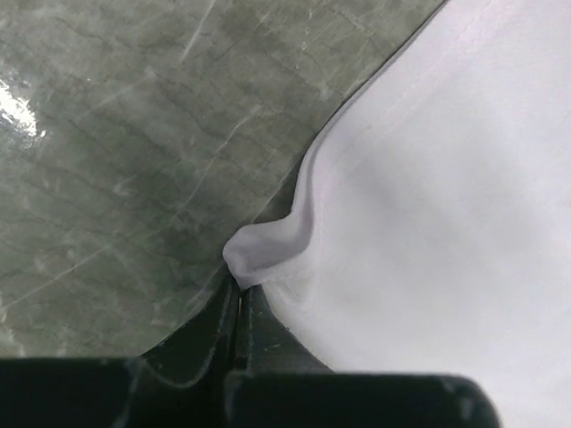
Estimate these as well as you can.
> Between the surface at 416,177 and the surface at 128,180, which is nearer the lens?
Closer: the surface at 128,180
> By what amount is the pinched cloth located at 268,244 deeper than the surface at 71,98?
That's about 3.6 cm.
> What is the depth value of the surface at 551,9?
Looks like 14.8 cm.
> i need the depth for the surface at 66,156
Estimated at 11.6 cm.
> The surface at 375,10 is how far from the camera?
13.0 cm from the camera.
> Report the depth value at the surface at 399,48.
About 13.8 cm from the camera.
